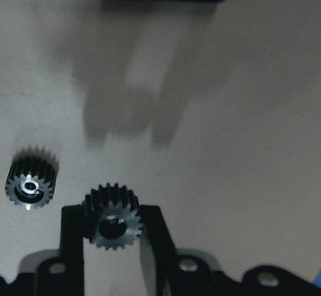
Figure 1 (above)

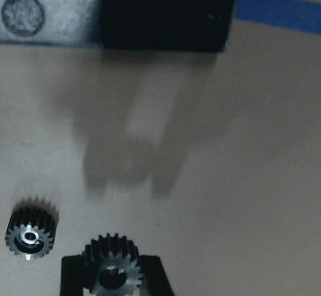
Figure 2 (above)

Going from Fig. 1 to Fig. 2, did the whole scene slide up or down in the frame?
down
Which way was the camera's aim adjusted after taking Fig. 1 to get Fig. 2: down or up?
up
